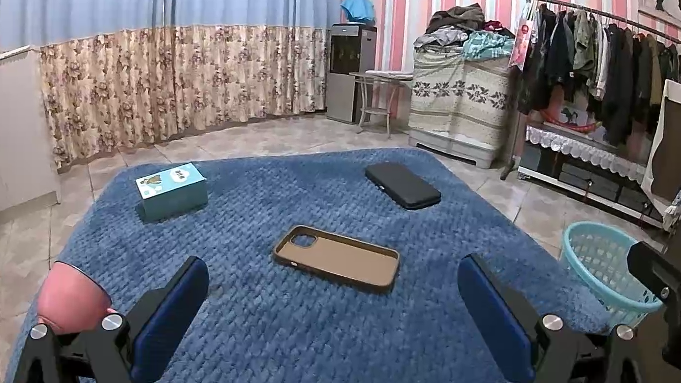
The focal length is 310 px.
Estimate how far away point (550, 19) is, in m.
1.43
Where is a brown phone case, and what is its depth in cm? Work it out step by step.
Position in the image: (336, 258)
Edge pixels: (279, 241), (397, 274)
Apparent size = √((397 − 279)² + (274 − 241)²) = 123 px
True size ≈ 15.5 cm
Depth = focal length × true size / apparent size = 310 × 15.5 / 123 = 39.1 cm
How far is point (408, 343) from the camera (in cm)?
25.3
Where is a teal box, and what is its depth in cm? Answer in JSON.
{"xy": [171, 191], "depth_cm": 42.0}
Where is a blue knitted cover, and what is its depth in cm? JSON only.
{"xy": [312, 353], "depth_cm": 24.3}
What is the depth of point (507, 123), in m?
2.01
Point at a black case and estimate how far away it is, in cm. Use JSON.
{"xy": [401, 185], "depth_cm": 53.7}
